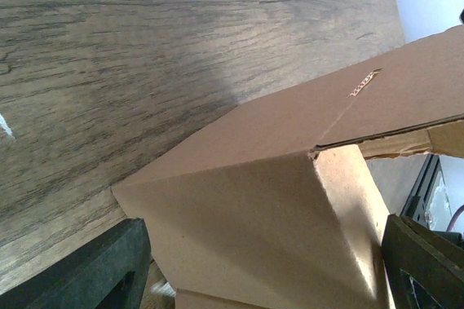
Keeping the gripper fixed, to line up with it the white fleck near (4,125) would have to be pushed in this view to the right.
The translation of the white fleck near (4,125) that puts it where the box near (263,210) is, in camera coordinates, is 9.6 cm right, 2.3 cm down and 2.9 cm back.
